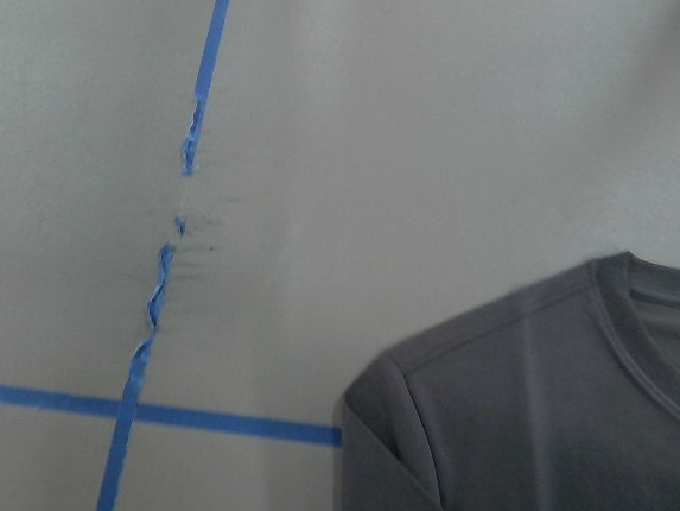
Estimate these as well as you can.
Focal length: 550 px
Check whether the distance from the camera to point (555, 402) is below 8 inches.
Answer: No
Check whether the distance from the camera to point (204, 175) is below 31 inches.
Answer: Yes
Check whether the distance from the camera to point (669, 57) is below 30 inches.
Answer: Yes
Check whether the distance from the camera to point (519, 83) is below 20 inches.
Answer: Yes
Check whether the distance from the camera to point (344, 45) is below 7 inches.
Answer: No
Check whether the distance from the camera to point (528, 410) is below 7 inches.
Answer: No
